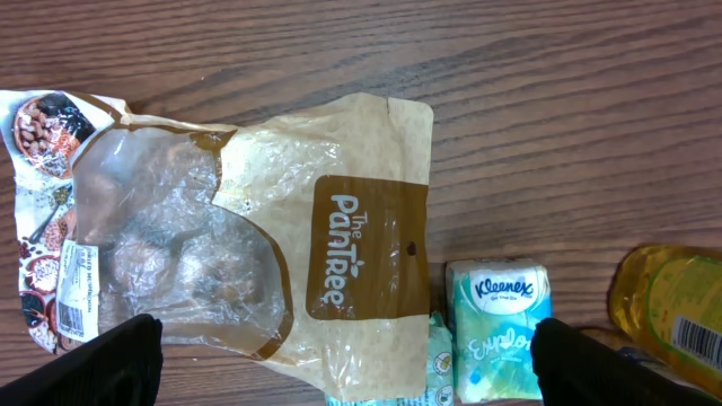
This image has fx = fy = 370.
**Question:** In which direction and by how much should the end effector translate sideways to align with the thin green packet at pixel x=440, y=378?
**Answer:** For the thin green packet at pixel x=440, y=378: 4.4 centimetres right.

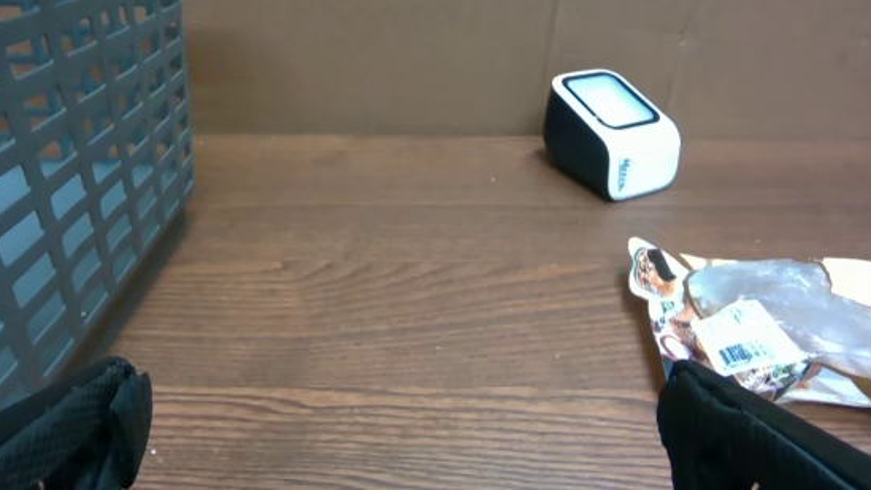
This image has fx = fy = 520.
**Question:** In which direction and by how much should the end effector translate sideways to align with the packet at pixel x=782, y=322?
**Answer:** For the packet at pixel x=782, y=322: 22.7 centimetres right.

